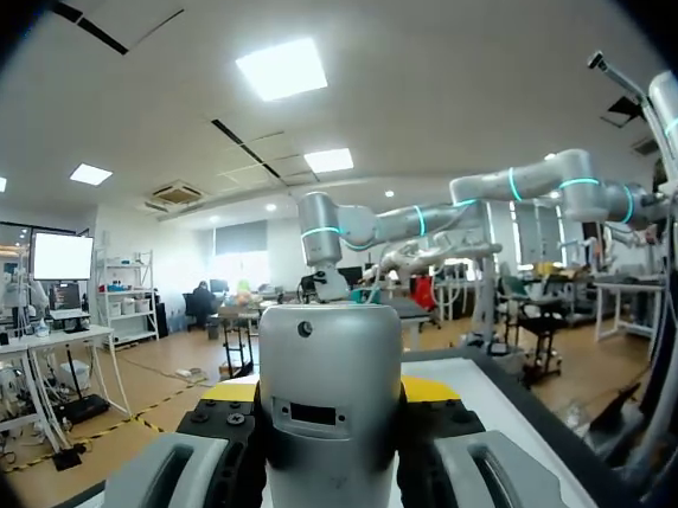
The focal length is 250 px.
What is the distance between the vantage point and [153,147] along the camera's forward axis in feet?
6.963

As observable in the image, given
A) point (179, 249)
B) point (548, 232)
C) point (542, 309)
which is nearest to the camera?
point (542, 309)

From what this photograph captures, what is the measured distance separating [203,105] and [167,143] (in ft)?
2.653

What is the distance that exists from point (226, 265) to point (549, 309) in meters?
5.574

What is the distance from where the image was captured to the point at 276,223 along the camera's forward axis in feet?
16.813

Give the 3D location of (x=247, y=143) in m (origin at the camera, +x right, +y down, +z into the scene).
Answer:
(-1.071, -1.317, 2.623)

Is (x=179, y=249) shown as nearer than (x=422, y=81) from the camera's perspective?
No

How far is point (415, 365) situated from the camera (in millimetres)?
650

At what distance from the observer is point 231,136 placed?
239.6cm

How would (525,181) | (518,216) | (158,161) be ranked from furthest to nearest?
(518,216), (158,161), (525,181)

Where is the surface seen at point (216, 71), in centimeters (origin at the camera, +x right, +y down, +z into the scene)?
(-93.8, -144.9, 139.7)

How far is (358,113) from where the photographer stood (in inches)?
89.90

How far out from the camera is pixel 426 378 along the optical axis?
0.543 metres

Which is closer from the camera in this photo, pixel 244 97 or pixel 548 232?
pixel 244 97

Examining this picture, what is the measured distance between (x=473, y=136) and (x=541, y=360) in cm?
266.8

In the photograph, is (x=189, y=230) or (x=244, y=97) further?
(x=189, y=230)

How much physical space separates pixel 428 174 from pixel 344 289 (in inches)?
150.15

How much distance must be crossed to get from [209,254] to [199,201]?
67.42 inches

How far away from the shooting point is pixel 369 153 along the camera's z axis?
3214 mm

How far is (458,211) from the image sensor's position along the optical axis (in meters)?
0.705

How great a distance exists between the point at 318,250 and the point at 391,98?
2.134m

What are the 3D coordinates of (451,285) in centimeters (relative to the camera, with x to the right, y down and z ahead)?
(215.2, 59.0, 445.8)

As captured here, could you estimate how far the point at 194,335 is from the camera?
4.249m
